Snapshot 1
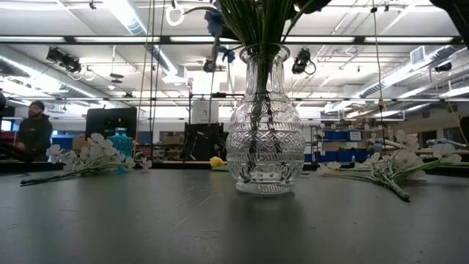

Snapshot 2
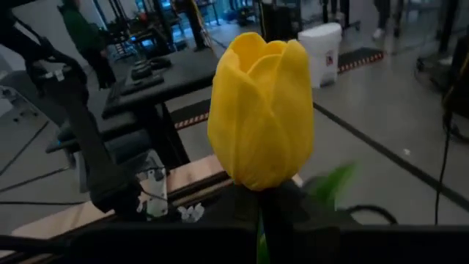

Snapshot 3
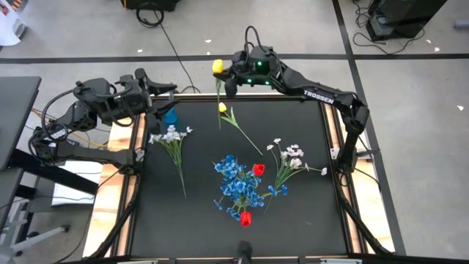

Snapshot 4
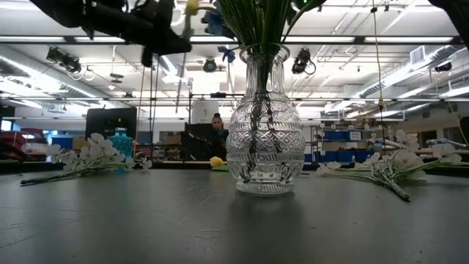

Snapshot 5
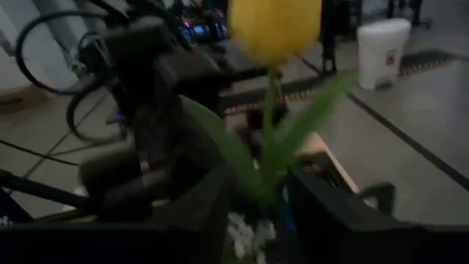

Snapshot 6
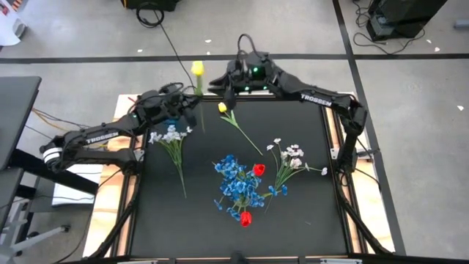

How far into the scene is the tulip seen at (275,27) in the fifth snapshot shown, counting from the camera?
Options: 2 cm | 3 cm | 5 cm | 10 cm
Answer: 10 cm
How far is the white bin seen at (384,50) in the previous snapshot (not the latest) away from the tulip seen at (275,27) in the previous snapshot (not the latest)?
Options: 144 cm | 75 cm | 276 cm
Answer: 276 cm
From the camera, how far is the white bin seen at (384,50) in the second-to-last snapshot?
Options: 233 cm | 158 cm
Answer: 233 cm
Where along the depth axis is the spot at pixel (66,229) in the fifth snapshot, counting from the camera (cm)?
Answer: 4 cm.
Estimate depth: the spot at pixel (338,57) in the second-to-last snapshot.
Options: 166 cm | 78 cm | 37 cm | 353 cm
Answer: 353 cm
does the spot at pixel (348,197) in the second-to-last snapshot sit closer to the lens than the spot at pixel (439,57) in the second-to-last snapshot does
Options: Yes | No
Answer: Yes
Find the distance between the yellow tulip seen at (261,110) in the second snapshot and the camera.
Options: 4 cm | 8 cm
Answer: 8 cm
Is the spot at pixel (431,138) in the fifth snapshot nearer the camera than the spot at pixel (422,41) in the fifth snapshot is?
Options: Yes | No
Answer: Yes
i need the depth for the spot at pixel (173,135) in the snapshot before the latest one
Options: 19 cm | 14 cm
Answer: 19 cm
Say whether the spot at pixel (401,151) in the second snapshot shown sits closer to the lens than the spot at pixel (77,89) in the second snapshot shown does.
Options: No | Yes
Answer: No
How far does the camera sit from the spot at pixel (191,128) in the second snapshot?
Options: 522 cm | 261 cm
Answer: 261 cm
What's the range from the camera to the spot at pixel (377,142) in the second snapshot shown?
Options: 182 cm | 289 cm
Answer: 182 cm
